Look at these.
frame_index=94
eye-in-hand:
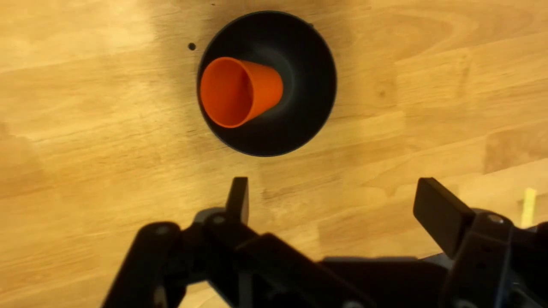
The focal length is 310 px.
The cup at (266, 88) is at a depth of 14.5 inches.
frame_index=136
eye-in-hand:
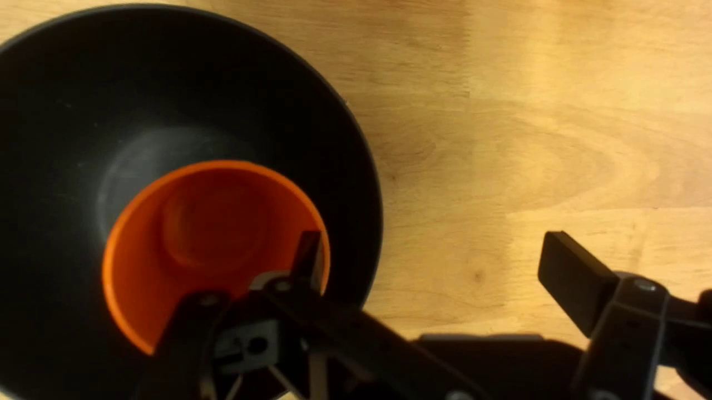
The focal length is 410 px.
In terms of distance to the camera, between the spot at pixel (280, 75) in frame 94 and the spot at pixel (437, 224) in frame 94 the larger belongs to the spot at pixel (280, 75) in frame 94.
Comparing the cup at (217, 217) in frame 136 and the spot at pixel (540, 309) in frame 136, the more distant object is the spot at pixel (540, 309) in frame 136.
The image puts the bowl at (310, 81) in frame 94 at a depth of 17.0 inches.
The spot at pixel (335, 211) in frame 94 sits 21.2 inches from the camera.
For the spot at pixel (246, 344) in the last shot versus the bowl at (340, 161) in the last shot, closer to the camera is the spot at pixel (246, 344) in the last shot.
